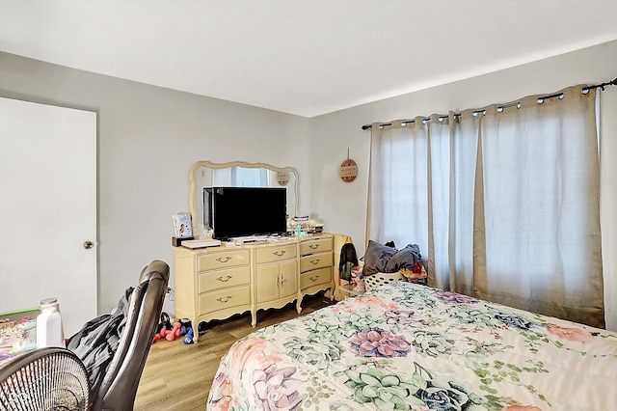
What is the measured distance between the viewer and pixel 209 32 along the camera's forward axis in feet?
7.05

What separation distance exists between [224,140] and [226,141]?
1.0 inches

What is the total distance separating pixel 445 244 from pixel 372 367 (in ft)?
6.91

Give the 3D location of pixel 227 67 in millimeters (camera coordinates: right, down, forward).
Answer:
(-687, -1167, 2760)

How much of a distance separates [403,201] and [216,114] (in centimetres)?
229

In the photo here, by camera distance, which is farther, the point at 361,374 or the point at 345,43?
the point at 345,43

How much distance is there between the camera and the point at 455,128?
10.2 ft

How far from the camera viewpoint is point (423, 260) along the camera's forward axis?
3342 millimetres

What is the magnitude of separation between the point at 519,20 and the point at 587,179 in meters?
1.23

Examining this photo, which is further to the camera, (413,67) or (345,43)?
(413,67)

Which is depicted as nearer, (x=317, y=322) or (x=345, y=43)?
(x=317, y=322)

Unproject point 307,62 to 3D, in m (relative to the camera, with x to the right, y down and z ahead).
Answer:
(-0.01, -1.17, 2.67)

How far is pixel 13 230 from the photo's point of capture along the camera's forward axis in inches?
98.5

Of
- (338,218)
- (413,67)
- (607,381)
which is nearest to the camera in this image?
(607,381)

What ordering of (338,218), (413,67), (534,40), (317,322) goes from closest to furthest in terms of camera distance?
(317,322), (534,40), (413,67), (338,218)

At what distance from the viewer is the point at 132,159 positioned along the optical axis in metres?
3.12

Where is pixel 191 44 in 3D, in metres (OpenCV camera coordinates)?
(-0.83, -1.14, 2.33)

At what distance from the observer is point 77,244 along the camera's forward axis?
278 centimetres

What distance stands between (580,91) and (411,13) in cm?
146

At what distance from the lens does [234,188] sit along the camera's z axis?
3.65 m

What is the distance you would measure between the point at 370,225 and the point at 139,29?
2.81 meters

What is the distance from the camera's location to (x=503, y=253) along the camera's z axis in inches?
109

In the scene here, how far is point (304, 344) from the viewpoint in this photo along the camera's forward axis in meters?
1.58
